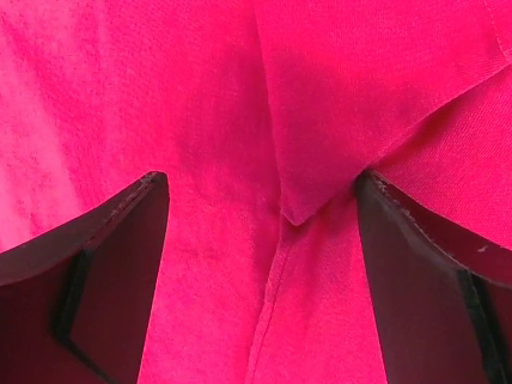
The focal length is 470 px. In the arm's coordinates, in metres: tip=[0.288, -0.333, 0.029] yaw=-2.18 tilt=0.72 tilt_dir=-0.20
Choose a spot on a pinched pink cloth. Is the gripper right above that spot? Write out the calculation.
Pinched pink cloth: at (255, 17)
Spot straight below the gripper: (270, 173)
Error right in the picture ≈ -0.003 m
Error up in the picture ≈ 0.052 m
Picture right, in the arm's axes = (cos(yaw), sin(yaw)) = (cos(-2.18), sin(-2.18)) = (-0.572, -0.820)
Picture up, in the arm's axes = (-sin(yaw), cos(yaw)) = (0.820, -0.572)
Move = error right * picture right + error up * picture up = -0.003 * (-0.572, -0.820) + 0.052 * (0.820, -0.572) = (0.044, -0.027) m
New position = tip + move = (0.288, -0.333) + (0.044, -0.027) = (0.332, -0.360) m
Length of the move = sqrt(0.044^2 + (-0.027)^2) = 0.052 m
Lined up (within 0.02 m)? 0.052 >= 0.02, so no
